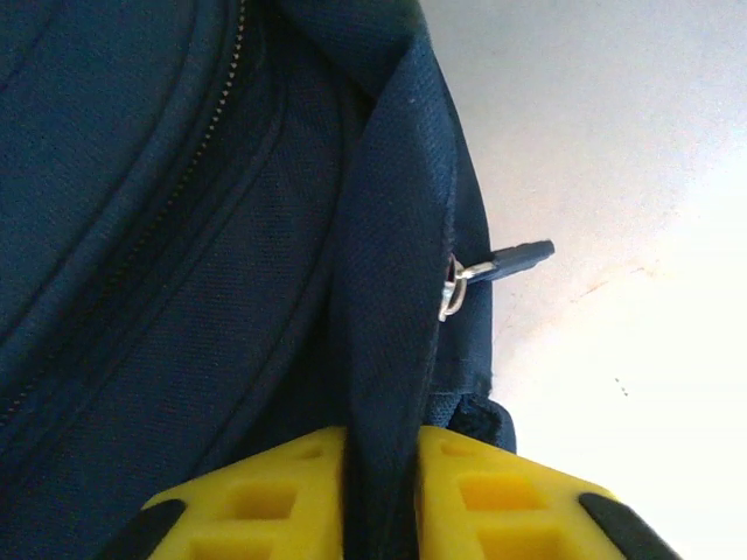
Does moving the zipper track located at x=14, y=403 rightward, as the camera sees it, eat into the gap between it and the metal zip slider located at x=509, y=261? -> yes
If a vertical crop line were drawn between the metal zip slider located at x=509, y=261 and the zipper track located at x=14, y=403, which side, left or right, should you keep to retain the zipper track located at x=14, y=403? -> left
